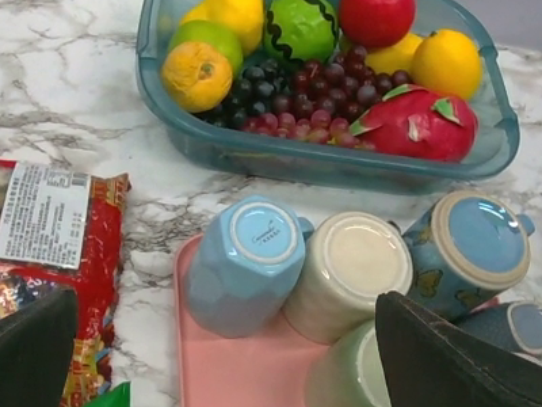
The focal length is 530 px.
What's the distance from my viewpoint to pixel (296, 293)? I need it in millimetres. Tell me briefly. Maybe 423 mm.
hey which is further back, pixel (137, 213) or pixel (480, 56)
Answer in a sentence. It's pixel (480, 56).
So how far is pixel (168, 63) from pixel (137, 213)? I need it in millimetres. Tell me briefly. Best guess: 132 mm.
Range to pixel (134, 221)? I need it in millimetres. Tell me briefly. Depth: 464 mm.
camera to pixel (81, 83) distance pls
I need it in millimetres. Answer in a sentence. The depth is 525 mm.
